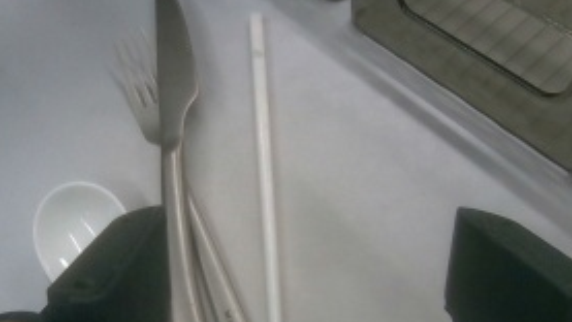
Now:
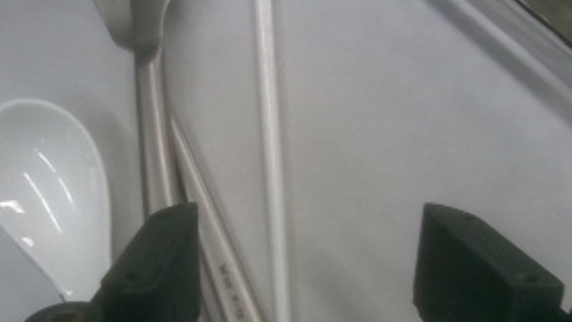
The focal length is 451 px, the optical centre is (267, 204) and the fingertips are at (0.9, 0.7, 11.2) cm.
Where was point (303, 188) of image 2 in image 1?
[294, 248]
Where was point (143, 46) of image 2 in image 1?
[168, 141]
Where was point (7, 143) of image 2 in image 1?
[61, 215]
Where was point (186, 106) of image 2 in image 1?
[200, 186]
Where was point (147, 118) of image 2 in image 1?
[169, 195]
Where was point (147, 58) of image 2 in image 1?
[170, 149]
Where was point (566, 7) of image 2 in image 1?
[500, 101]
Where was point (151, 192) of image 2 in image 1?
[170, 253]
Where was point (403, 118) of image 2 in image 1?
[375, 190]
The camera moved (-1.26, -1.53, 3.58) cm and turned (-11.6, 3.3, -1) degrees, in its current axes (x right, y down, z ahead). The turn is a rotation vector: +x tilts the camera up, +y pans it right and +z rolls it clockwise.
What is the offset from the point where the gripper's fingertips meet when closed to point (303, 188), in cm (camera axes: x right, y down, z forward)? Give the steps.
In image 1: (294, 248)
Lens distortion: small
Corrected for the turn = (294, 248) rotated by (11.6, -3.3, 1) degrees = (268, 157)
Disparity in x = 268 - 303 = -35 px
Pixels from centre = 268 - 267 = 1 px
Depth = (focal length * move right - pixels from centre * move ahead) / disparity = (451 * (-1.26) - 1 * 3.58) / (-35) = (-568.26 - 3.58) / (-35) = -571.84 / (-35) = 16.3 cm
Right of the camera = (x - centre x) * depth / focal length = (303 - 267) * 16.3 / 451 = 1.3 cm
Down from the camera = (y - centre y) * depth / focal length = (188 - 204) * 16.3 / 451 = -0.6 cm
Offset = (right, down, depth) - fingertips = (1.3, -0.6, 16.3) - (0.9, 0.7, 11.2) = (0.4, -1.3, 5.1) cm
Would closing now pinch that exact spot? no
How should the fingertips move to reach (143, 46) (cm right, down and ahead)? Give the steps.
In image 1: (168, 141)
Lens distortion: small
Corrected for the turn = (168, 141) rotated by (11.6, -3.3, 1) degrees = (136, 40)
Disparity in x = 136 - 143 = -7 px, too small to triangulate
Estimated depth ~ 16.4 cm
Right of the camera = (x - centre x) * depth / focal length = (143 - 267) * 16.4 / 451 = -4.5 cm
Down from the camera = (y - centre y) * depth / focal length = (46 - 204) * 16.4 / 451 = -5.7 cm
Offset = (right, down, depth) - fingertips = (-4.5, -5.7, 16.4) - (0.9, 0.7, 11.2) = (-5.4, -6.4, 5.2) cm
Would closing now pinch that exact spot? no
